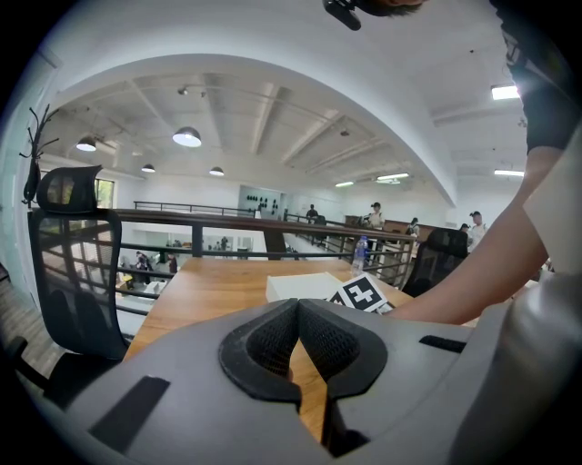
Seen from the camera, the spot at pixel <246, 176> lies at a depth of 17.4ft.
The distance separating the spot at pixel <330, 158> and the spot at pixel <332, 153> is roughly 0.9ft.
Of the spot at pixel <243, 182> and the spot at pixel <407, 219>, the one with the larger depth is the spot at pixel <243, 182>.
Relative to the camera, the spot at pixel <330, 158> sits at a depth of 15.4ft.
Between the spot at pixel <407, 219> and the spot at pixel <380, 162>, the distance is 7.6ft.
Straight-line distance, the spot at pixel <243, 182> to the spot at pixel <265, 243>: 9.8ft.
